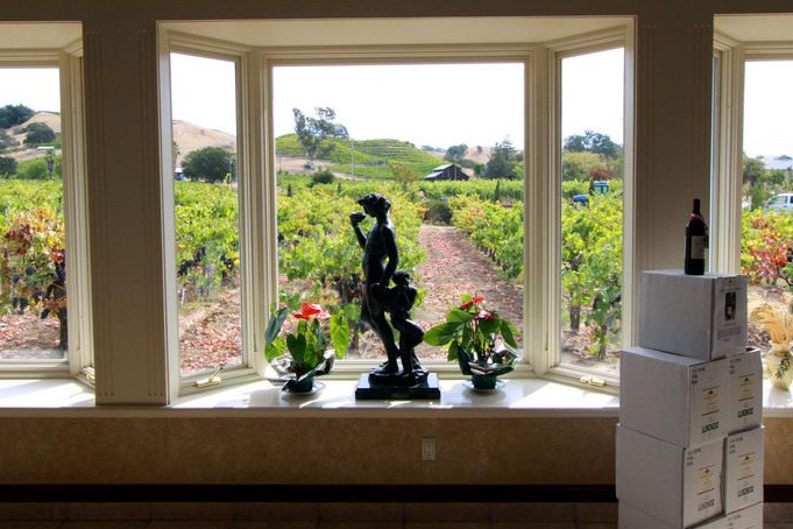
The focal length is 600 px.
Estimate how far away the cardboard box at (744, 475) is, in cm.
218.9
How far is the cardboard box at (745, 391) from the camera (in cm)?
217.8
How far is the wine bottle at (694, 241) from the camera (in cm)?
220.7
